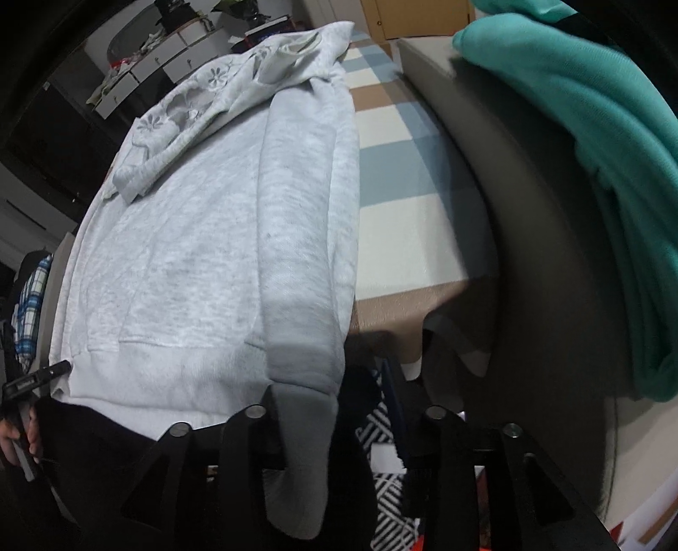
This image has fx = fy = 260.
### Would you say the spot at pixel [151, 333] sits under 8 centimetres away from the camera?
No

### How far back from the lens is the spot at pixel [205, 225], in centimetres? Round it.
Approximately 19 centimetres.

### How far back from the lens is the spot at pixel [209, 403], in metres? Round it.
Roughly 0.13 metres.

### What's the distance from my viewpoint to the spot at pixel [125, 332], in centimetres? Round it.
Close to 15 centimetres.

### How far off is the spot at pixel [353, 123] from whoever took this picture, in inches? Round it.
That's 8 inches.

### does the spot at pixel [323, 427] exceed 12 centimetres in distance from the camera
No

